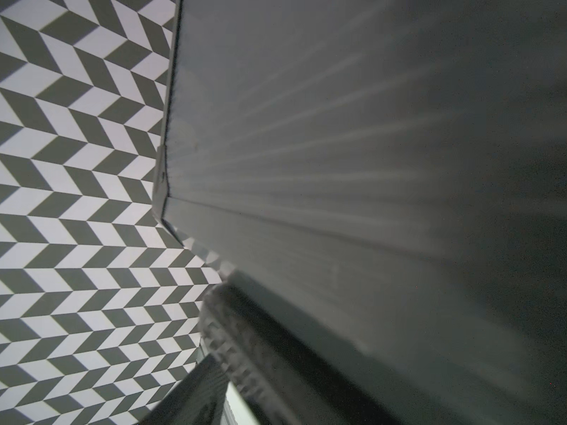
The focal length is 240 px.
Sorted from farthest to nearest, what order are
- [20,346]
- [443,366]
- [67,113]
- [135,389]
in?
[135,389], [20,346], [67,113], [443,366]

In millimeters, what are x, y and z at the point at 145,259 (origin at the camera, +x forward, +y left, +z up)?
(465, 257, -84)

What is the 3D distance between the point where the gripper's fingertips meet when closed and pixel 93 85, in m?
0.427

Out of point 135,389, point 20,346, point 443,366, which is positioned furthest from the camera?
point 135,389

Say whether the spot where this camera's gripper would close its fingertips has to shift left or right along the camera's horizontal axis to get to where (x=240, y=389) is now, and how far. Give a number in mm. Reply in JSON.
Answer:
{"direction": "left", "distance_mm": 24}

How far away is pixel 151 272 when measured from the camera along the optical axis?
479 mm

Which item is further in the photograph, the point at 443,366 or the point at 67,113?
the point at 67,113

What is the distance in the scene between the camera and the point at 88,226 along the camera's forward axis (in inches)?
15.59

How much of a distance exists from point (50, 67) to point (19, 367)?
0.426 meters

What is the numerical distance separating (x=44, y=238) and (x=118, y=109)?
20.5 cm

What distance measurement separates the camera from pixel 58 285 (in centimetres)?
40.1

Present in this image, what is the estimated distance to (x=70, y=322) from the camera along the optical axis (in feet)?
1.401

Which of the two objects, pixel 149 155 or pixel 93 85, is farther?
pixel 149 155

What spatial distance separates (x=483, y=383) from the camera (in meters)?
0.035

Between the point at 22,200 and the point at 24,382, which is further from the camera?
the point at 24,382

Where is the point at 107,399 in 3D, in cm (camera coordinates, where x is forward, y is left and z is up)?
(49.5, 35.0, -34.9)

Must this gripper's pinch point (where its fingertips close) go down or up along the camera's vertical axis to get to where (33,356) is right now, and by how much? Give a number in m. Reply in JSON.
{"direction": "down", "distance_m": 0.165}

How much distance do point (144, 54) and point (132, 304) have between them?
40.6 cm

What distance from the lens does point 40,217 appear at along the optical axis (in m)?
0.359

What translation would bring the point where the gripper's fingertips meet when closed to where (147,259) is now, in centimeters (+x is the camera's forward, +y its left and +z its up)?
(37.4, 26.6, -3.1)

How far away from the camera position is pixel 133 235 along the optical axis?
439mm

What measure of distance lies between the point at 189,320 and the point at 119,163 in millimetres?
340

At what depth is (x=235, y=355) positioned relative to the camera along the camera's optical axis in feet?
0.245

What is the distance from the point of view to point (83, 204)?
0.382m

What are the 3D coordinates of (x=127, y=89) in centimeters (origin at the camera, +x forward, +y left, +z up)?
(36.8, 22.6, 16.7)

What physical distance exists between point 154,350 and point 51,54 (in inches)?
19.68

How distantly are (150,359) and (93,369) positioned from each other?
0.308ft
